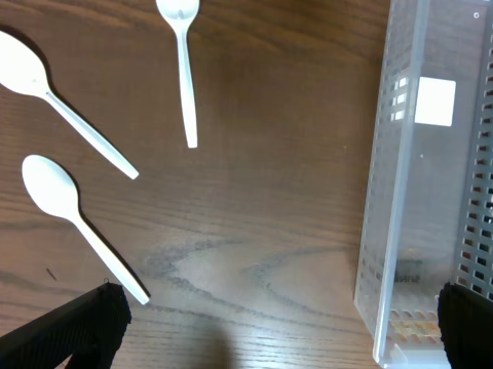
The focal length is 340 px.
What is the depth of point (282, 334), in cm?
33.4
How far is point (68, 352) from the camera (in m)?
0.07
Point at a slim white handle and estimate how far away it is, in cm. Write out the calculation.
Location: (85, 129)
Edges: (46, 94), (136, 176)
Size in pixels = sqrt((136 - 46)^2 + (176 - 94)^2) = 122 px
True size ≈ 10.4 cm
Distance = focal length * true size / size in pixels = 340 * 10.4 / 122 = 29.0 cm
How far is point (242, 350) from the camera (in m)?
0.33
